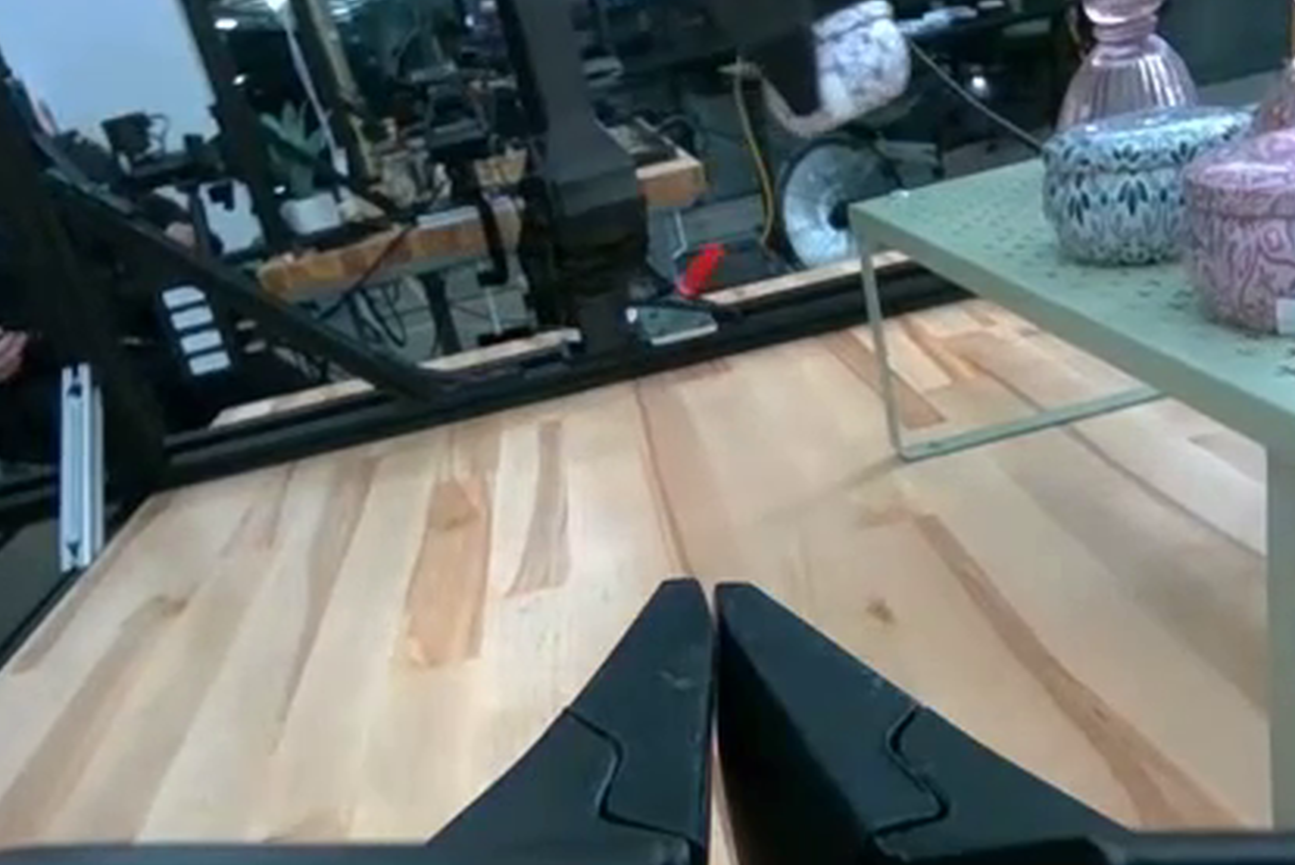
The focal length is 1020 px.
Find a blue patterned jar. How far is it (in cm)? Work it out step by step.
Location: (1118, 157)
Edges: (1146, 110), (1146, 263)
Size in the image = 263 - 110 = 153 px
Real size ≈ 4.8 cm
Depth = focal length · real size / size in the image = 1020 · 4.8 / 153 = 32.0 cm
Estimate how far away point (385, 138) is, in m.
2.182
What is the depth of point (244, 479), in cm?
74.9
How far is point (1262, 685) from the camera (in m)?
0.330
